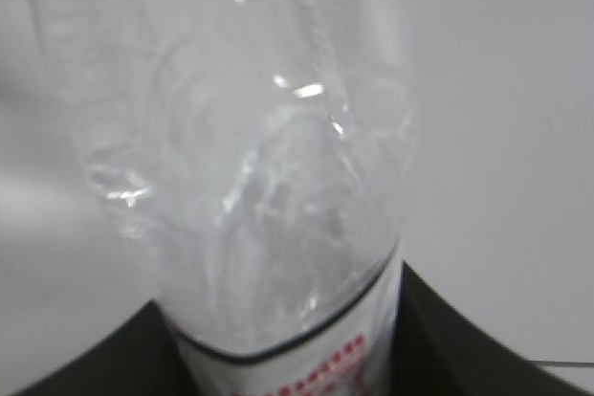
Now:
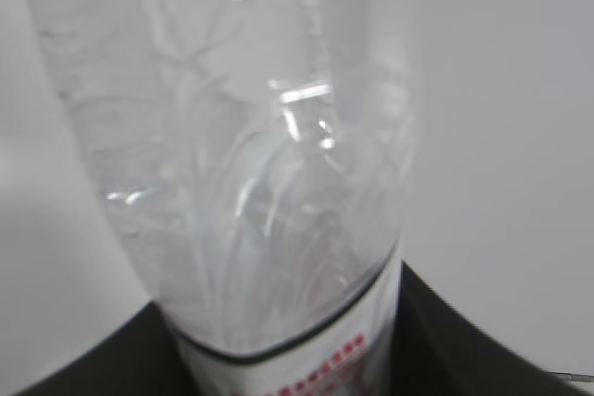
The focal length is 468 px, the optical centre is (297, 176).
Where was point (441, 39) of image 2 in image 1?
[524, 28]
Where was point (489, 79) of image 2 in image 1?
[582, 62]
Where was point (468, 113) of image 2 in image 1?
[563, 100]
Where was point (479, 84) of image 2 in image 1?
[572, 68]
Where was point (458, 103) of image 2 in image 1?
[551, 91]
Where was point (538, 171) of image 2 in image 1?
out of view
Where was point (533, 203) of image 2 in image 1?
out of view
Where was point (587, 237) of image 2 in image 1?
out of view
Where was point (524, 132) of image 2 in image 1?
out of view
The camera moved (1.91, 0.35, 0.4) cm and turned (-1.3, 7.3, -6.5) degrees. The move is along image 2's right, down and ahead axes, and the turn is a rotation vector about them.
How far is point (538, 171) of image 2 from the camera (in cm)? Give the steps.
Match in image 1: out of view, so can't triangulate
Estimated depth ≈ 30.3 cm
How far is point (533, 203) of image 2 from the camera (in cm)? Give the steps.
Match in image 1: out of view, so can't triangulate
Estimated depth ≈ 30.8 cm
